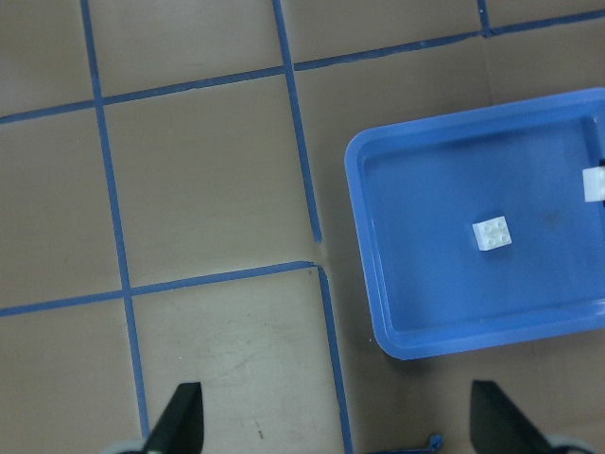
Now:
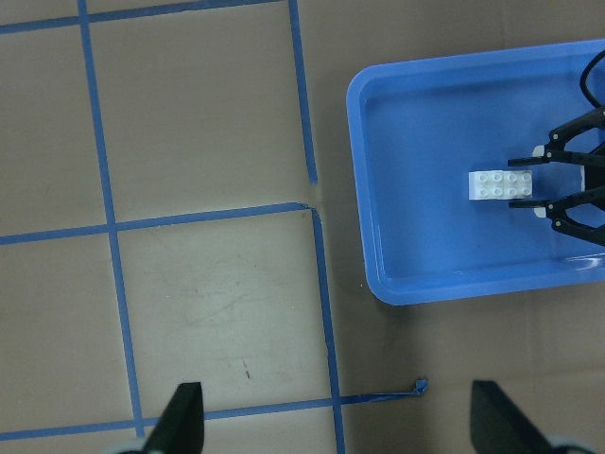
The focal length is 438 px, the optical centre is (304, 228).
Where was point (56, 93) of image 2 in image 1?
[74, 168]
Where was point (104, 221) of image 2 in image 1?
[119, 287]
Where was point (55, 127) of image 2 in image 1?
[73, 200]
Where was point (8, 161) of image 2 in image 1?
[30, 233]
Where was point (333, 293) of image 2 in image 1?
[342, 349]
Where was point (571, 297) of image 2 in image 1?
[583, 344]
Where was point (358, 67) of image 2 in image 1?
[355, 130]
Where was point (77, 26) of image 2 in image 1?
[93, 109]
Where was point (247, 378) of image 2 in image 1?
[260, 438]
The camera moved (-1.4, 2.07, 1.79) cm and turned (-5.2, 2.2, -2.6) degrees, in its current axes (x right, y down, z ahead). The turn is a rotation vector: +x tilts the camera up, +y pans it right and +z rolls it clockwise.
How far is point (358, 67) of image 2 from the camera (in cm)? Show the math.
In image 1: (355, 130)
Lens distortion: small
With the camera's turn undone = (355, 130) rotated by (5.2, -2.2, 2.6) degrees = (344, 90)
Shift in y = 90 - 67 = 23 px
Pixels from centre = 90 - 228 = -138 px
Depth = (focal length × move down - pixels from centre × move ahead) / shift = (438 × 2.07 - (-138) × 1.79) / 23 = (906.66 - (-247.02)) / 23 = 1153.68 / 23 = 50.2 cm
